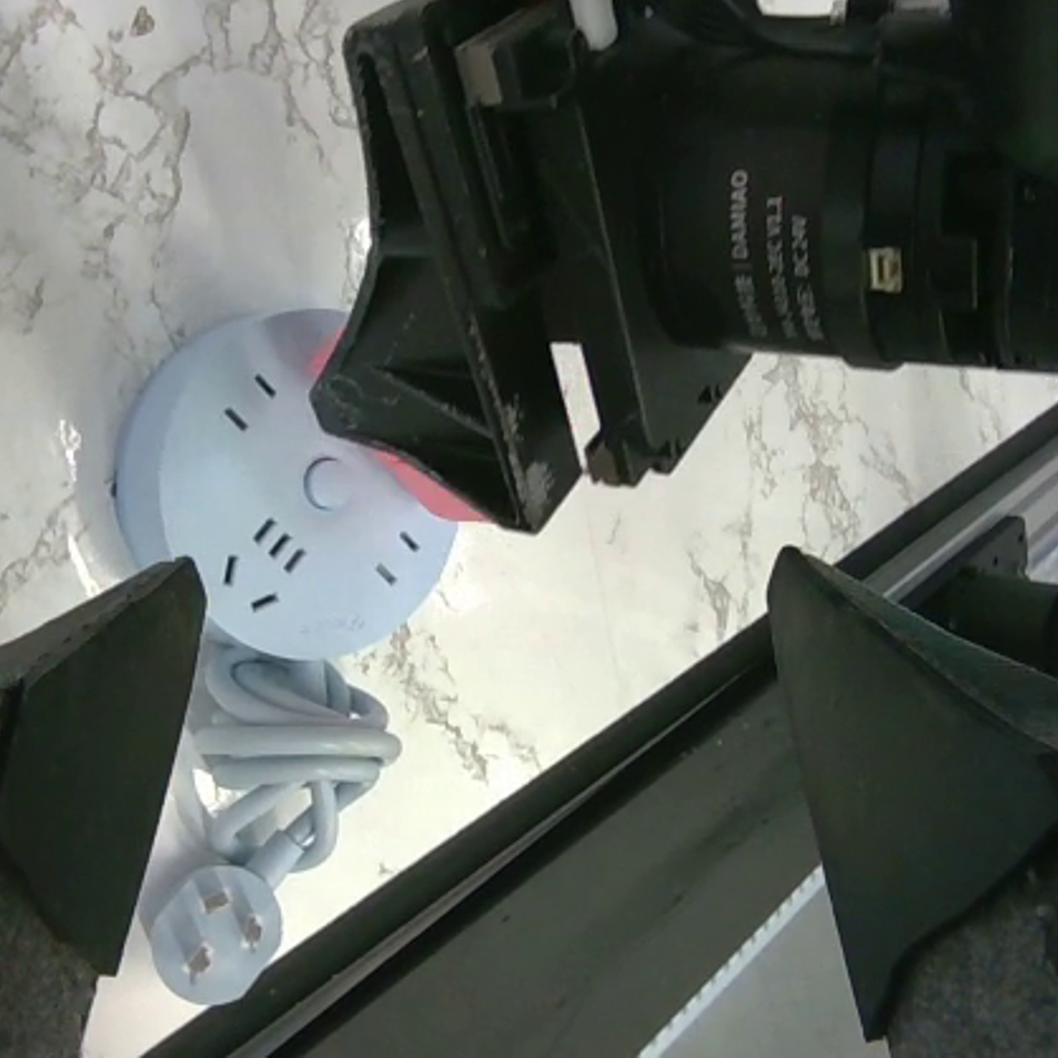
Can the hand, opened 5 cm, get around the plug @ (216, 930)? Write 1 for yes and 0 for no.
1
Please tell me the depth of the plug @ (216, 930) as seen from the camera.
about 0.278 m
